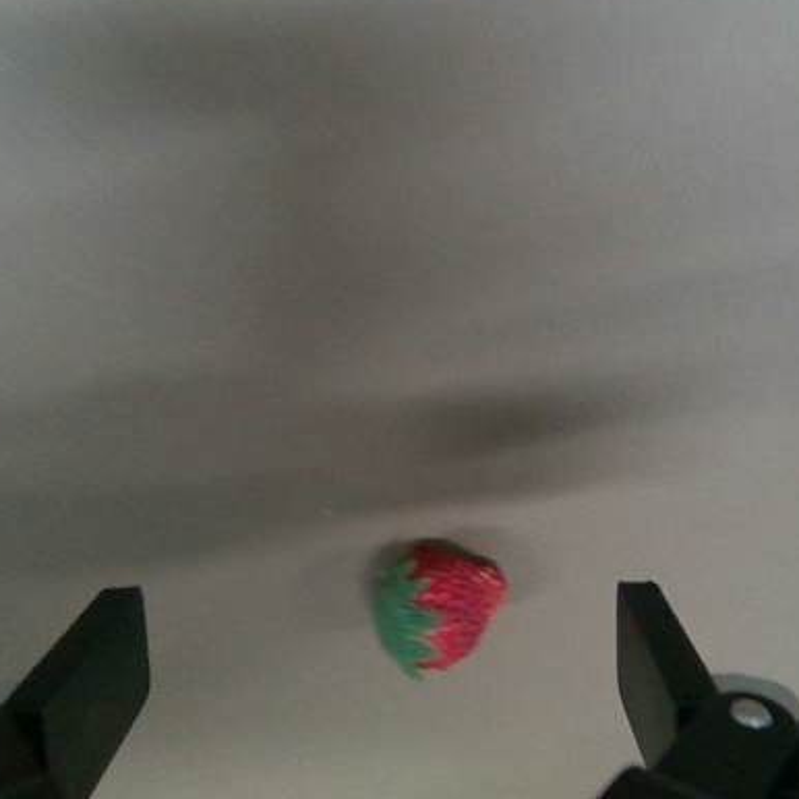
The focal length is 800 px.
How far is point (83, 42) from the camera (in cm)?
16.3
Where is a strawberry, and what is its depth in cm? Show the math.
Position in the image: (441, 593)
Edges: (388, 650), (482, 556)
Size in the image = √((482 - 388)² + (650 - 556)²) = 133 px
Real size ≈ 3.4 cm
Depth = focal length · real size / size in the image = 800 · 3.4 / 133 = 20.5 cm
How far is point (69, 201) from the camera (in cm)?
17.7
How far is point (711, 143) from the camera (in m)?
0.175
